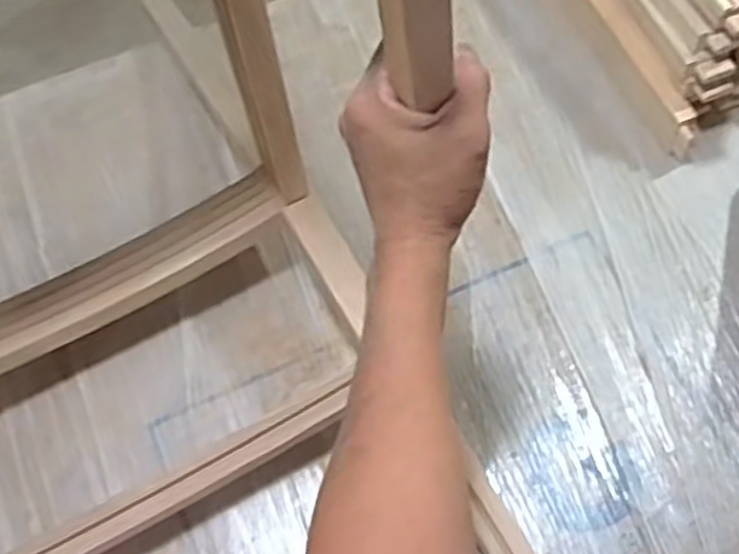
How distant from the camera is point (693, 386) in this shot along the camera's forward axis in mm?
747

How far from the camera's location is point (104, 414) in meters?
0.809

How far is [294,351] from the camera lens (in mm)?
818

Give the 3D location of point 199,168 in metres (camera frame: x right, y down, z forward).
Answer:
(-0.181, -0.115, 0.944)

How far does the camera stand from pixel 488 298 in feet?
2.688

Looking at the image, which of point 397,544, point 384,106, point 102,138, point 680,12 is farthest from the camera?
point 102,138

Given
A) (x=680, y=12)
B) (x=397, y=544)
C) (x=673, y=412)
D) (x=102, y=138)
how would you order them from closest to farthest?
(x=397, y=544) < (x=673, y=412) < (x=680, y=12) < (x=102, y=138)

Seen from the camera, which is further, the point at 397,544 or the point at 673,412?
the point at 673,412

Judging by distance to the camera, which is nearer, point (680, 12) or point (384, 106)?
point (384, 106)

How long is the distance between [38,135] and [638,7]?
679mm

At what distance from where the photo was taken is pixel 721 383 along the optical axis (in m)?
0.744

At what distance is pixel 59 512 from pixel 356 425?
1.544 ft

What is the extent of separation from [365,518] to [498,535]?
0.315 m

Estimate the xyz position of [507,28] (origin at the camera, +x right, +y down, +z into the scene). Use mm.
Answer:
(178, -305, 1008)

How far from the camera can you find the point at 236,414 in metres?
0.788

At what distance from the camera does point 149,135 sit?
37.90 inches

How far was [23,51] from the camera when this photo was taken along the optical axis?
80.41 inches

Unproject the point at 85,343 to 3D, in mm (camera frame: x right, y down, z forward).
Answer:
(-277, 72, 841)

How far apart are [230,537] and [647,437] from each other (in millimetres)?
409

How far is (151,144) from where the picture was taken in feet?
3.143

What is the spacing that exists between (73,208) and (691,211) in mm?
677

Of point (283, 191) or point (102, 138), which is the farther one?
point (102, 138)

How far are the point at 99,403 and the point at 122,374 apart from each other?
3.5 centimetres
